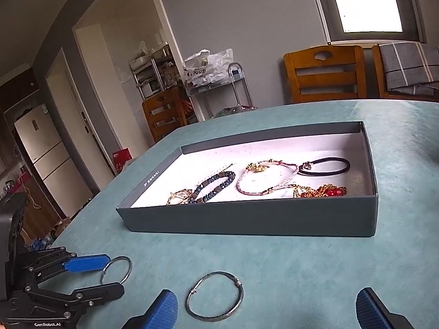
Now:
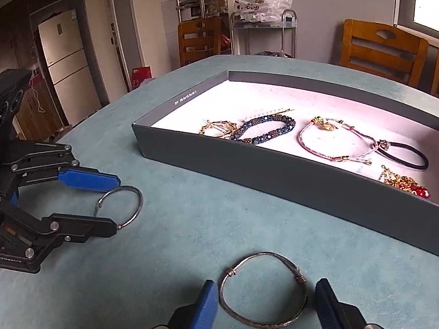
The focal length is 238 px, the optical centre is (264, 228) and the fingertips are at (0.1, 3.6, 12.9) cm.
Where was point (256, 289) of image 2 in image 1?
[210, 297]
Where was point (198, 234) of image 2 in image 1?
[172, 273]
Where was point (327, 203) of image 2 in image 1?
[256, 227]
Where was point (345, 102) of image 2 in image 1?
[274, 142]
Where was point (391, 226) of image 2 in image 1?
[304, 228]
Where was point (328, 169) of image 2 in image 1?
[253, 203]
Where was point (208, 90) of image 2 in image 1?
[168, 167]
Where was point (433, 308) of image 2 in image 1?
[355, 279]
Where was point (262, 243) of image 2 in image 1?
[212, 268]
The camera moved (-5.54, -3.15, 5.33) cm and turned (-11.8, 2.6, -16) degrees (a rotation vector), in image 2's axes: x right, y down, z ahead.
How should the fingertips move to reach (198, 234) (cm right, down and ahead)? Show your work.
Match in image 1: (172, 273)
Lens distortion: too large to triangulate
Estimated depth ~ 15.5 cm
Right of the camera = (x - centre x) * depth / focal length = (198 - 264) * 15.5 / 238 = -4.3 cm
Down from the camera = (y - centre y) * depth / focal length = (234 - 228) * 15.5 / 238 = 0.4 cm
Offset = (right, down, depth) - fingertips = (-4.3, 0.4, 15.5) - (0.1, 3.6, 12.9) = (-4.4, -3.2, 2.6) cm
Between the fingers? no
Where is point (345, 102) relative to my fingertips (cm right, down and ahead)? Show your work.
Match in image 1: (274, 142)
Lens distortion: too large to triangulate
Estimated depth ~ 24.0 cm
Right of the camera ~ 9.4 cm
Down from the camera ~ -14.9 cm
Offset = (right, down, depth) - fingertips = (9.4, -14.9, 24.0) - (0.1, 3.6, 12.9) = (9.3, -18.5, 11.1) cm
Between the fingers? no
